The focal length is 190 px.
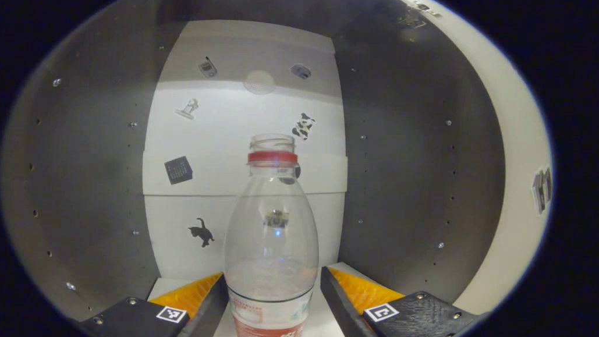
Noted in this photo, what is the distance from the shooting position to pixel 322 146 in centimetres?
34.6

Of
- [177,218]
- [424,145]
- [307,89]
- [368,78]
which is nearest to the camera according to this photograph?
[424,145]

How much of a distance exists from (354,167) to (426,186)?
158mm

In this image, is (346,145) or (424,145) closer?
(424,145)

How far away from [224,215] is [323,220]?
18.3cm

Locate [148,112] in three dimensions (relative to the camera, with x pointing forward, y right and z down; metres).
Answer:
(0.213, -0.236, -0.111)

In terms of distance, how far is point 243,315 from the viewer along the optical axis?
0.288 feet

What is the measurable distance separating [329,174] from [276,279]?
270mm

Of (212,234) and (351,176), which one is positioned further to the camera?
(351,176)

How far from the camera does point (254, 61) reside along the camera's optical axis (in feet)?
0.998

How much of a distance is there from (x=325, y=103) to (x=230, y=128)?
0.645 feet

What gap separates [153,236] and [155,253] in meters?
0.039

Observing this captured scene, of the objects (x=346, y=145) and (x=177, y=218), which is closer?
(x=177, y=218)

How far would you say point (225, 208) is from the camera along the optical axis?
0.268 metres

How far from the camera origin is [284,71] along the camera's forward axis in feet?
1.077

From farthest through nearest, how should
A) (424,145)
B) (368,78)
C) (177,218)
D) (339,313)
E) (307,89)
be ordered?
(307,89), (368,78), (177,218), (424,145), (339,313)

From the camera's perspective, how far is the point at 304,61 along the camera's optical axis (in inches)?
13.72

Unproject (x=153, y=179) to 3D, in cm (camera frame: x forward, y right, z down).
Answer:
(22.1, -22.2, 1.5)

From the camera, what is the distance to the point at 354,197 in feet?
1.112

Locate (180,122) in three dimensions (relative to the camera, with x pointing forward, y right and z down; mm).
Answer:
(245, -187, -88)

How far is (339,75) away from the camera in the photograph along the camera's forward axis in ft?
1.231

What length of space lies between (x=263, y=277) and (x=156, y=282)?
0.884 feet

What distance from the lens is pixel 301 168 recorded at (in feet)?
1.059
